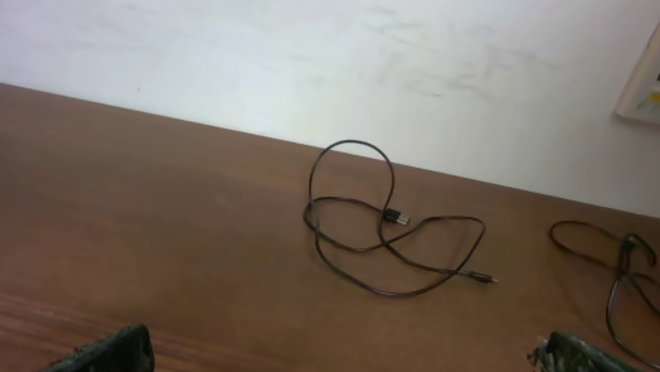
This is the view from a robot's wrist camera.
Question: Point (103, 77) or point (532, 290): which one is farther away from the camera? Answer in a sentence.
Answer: Of point (103, 77) and point (532, 290), the one with the larger depth is point (103, 77).

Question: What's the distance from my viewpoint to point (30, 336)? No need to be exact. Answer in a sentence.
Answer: The camera depth at point (30, 336) is 28 centimetres.

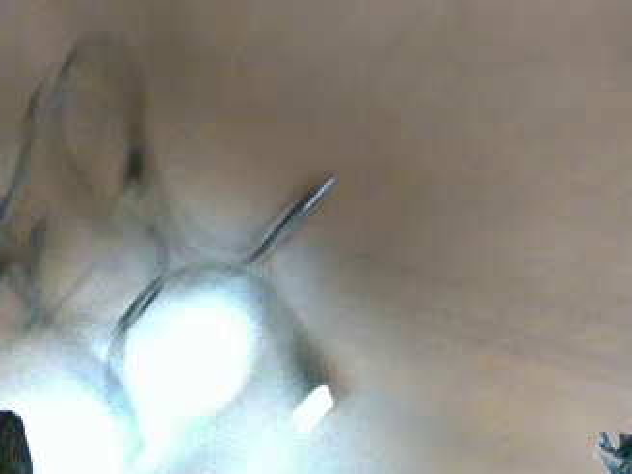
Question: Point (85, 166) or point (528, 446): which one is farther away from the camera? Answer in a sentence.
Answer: Of point (85, 166) and point (528, 446), the one with the larger depth is point (85, 166).

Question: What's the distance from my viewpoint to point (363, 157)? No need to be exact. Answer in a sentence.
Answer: The camera depth at point (363, 157) is 34 centimetres.

